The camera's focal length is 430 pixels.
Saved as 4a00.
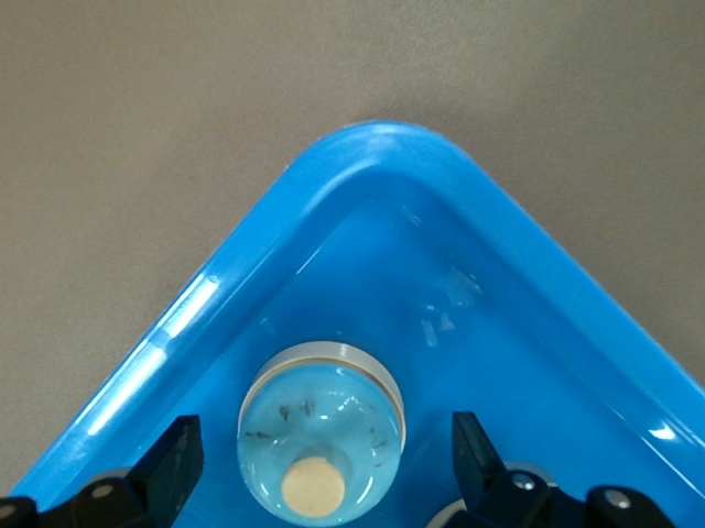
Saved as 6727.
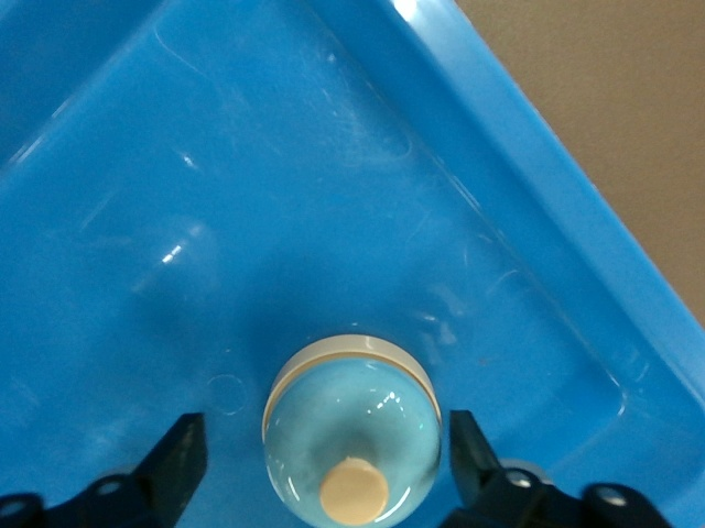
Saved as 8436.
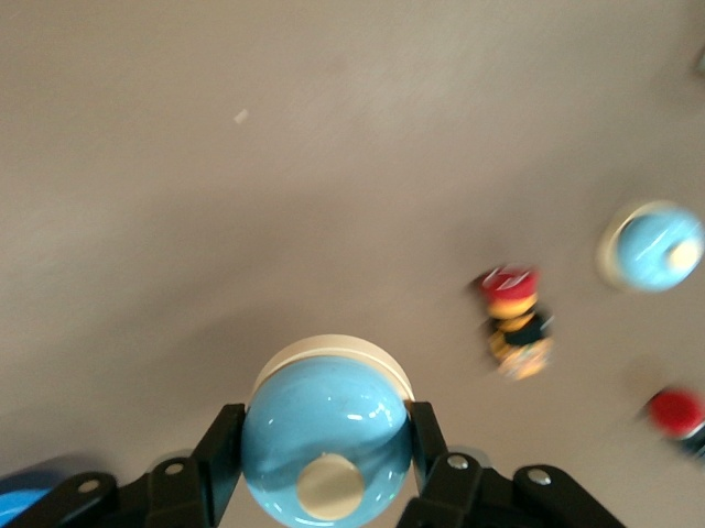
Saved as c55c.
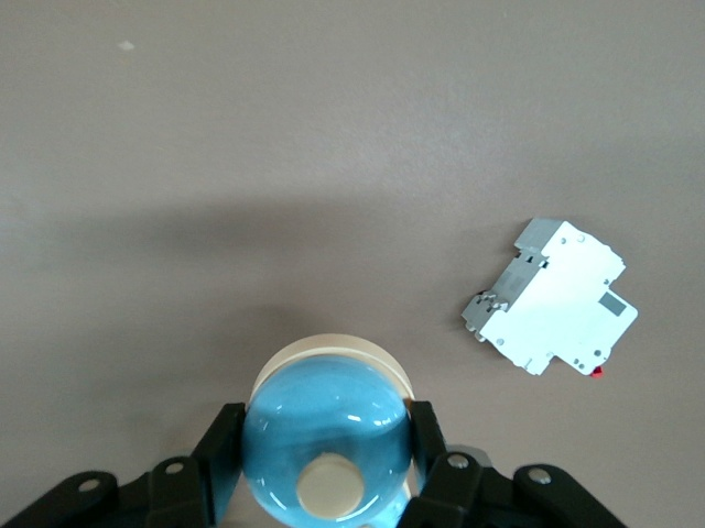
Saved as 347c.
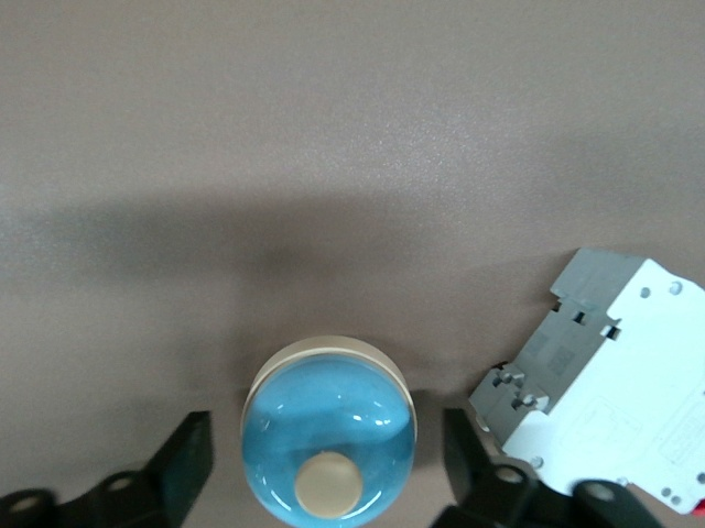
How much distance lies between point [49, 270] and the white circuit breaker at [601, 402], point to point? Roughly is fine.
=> 7 inches
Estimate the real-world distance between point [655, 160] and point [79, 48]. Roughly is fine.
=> 8 inches
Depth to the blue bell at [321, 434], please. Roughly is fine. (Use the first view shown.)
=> 5 inches
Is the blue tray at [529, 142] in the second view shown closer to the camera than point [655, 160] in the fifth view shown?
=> yes
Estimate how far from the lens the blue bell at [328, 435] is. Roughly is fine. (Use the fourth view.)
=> 5 inches
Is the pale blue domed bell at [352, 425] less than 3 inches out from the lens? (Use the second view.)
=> no
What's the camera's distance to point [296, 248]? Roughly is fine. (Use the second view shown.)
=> 6 inches
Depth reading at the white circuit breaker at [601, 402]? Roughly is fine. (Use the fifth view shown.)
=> 5 inches
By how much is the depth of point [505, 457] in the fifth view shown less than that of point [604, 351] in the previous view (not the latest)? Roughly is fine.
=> 4 inches
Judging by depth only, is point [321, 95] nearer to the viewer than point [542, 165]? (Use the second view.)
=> no
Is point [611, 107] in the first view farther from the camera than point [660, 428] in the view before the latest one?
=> no
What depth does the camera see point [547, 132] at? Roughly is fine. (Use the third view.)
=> 12 inches
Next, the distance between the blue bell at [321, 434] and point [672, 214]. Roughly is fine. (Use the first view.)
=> 6 inches
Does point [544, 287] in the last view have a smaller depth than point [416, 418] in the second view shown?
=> no
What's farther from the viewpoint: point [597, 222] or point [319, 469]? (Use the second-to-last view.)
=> point [597, 222]
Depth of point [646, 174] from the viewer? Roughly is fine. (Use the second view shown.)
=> 6 inches
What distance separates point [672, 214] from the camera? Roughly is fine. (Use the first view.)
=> 6 inches
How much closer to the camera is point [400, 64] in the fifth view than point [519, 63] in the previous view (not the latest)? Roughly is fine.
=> 3 inches
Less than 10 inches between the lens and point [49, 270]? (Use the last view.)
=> yes
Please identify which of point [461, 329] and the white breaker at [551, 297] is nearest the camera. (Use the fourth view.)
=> the white breaker at [551, 297]
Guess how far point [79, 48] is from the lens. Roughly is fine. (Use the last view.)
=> 5 inches
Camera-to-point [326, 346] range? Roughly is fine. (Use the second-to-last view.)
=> 6 inches
